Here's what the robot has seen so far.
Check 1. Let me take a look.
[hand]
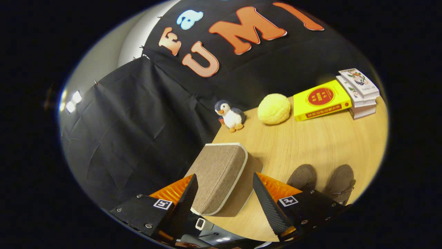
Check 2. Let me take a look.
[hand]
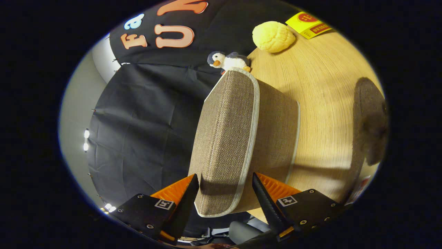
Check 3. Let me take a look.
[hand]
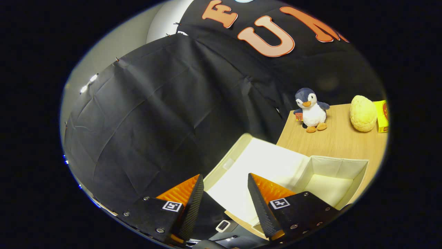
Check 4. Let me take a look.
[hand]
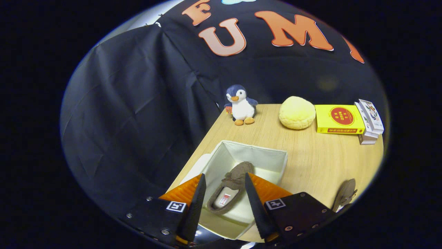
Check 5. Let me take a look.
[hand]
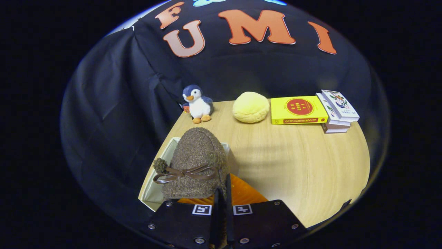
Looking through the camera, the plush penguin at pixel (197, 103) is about 21.7 inches away.
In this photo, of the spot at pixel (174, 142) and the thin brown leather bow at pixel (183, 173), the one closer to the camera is the thin brown leather bow at pixel (183, 173).
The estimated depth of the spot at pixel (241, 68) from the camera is 22.5 inches.
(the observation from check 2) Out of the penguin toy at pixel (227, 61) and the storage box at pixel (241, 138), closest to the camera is the storage box.
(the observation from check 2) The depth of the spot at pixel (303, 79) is 7.9 inches.
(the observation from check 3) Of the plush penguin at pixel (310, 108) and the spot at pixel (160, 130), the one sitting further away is the spot at pixel (160, 130).
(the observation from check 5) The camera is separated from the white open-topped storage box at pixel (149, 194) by 8.5 inches.
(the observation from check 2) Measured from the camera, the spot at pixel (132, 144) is 26.9 inches away.
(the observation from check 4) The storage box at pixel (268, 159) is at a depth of 10.9 inches.
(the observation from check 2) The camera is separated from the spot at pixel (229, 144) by 4.9 inches.
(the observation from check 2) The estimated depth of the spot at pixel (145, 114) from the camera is 29.9 inches.
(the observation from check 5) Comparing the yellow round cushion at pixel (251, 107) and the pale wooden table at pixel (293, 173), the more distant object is the yellow round cushion.
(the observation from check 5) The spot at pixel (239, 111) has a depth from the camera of 18.2 inches.
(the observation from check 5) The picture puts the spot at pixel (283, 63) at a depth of 17.9 inches.
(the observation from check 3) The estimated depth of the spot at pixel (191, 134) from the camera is 26.3 inches.
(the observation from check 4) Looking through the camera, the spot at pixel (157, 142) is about 27.0 inches away.
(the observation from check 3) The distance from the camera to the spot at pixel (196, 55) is 26.9 inches.
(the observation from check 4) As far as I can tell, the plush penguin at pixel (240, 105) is 20.9 inches from the camera.
